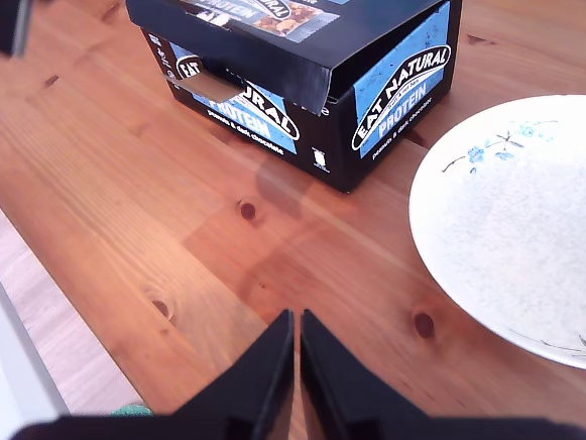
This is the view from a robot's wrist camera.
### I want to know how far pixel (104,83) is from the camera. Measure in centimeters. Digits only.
51.3

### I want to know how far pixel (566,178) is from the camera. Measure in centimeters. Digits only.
31.2

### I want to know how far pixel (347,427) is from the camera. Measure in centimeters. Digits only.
7.1

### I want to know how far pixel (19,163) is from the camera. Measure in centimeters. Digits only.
45.5

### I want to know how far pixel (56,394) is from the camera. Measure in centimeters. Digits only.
29.5

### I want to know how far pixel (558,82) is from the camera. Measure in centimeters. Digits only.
37.8

